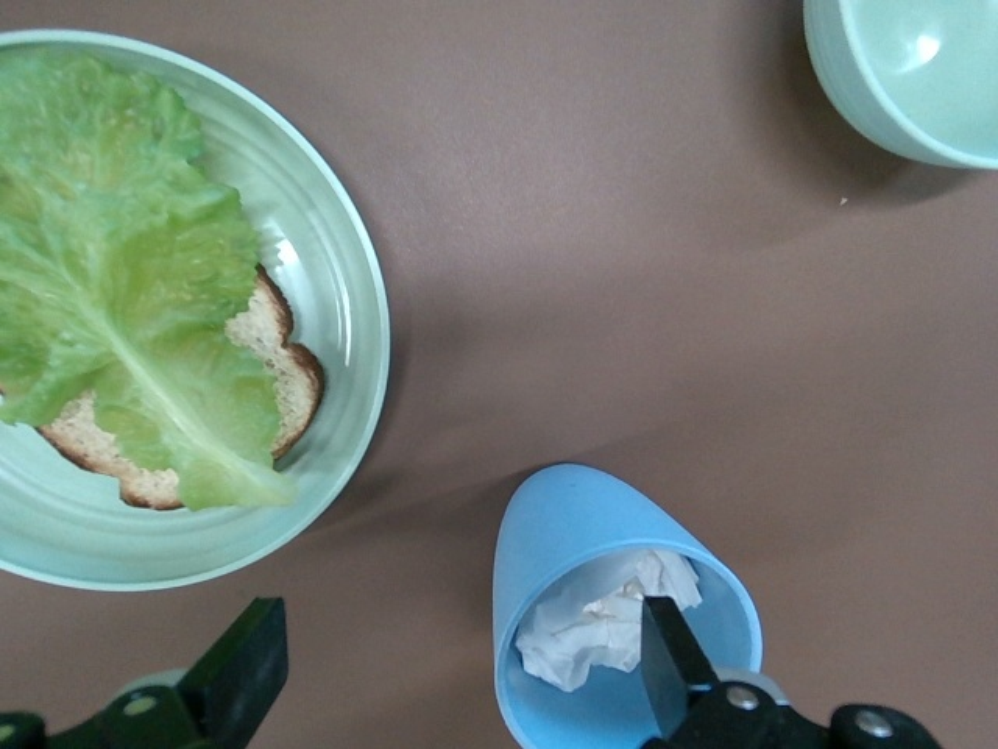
**whats the distance gripper tips -> the plate @ column 70, row 534
(in centimetres) Roughly is fine.**
18 centimeters

**how should the end effector move to reach the mint-green bowl @ column 906, row 69, relative to itself
(in centimetres) Roughly is fine.**
17 centimeters right / 18 centimeters up / 9 centimeters forward

**Give me the side offset to the cup @ column 573, row 514, measured from the fingertips. (in centimetres) Roughly is fine.**
3 centimeters right

**Measured only along the gripper's pointing direction, how far away from the fingertips is the cup @ column 573, row 514 (centimetres)? Roughly is fine.**
4 centimeters

